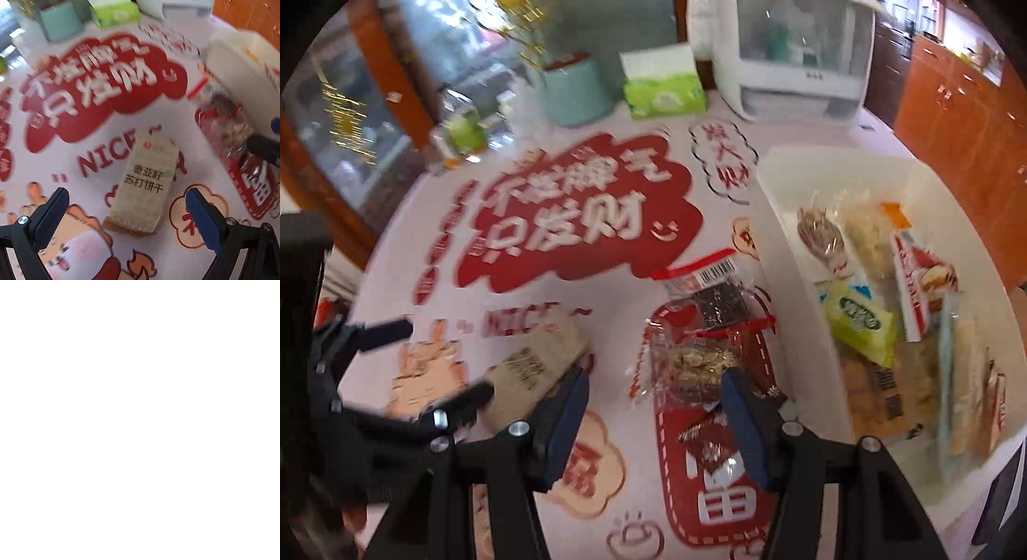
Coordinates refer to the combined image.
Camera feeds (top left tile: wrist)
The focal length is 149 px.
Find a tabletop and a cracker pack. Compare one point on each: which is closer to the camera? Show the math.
Tabletop: pixel (102, 120), depth ≈ 21.7 cm
Cracker pack: pixel (143, 180), depth ≈ 16.8 cm
Comparison: 16.8 < 21.7
Closer: cracker pack
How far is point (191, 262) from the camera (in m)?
0.137
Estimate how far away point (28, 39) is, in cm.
27.1
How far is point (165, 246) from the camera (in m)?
0.150
